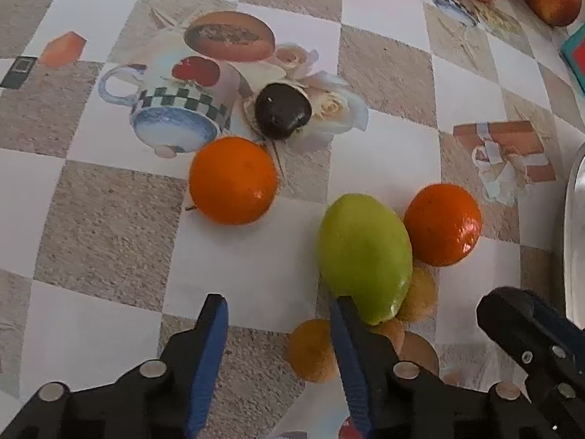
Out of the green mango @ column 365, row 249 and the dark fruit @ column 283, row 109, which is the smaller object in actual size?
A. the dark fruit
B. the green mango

A

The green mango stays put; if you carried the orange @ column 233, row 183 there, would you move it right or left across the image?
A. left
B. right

B

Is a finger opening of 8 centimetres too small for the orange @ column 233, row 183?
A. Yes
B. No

B

